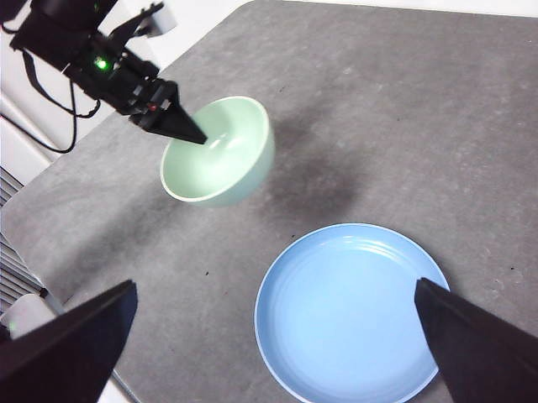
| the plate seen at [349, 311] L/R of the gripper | Right |
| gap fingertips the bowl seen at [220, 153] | 14.6 inches |
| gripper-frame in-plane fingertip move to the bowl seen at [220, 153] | 2.7 inches left, 1.8 inches down |
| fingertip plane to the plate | 8.9 inches |
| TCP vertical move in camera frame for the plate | Down |
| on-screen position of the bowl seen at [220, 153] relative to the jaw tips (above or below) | Above |
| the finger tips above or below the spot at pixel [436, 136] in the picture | Below |
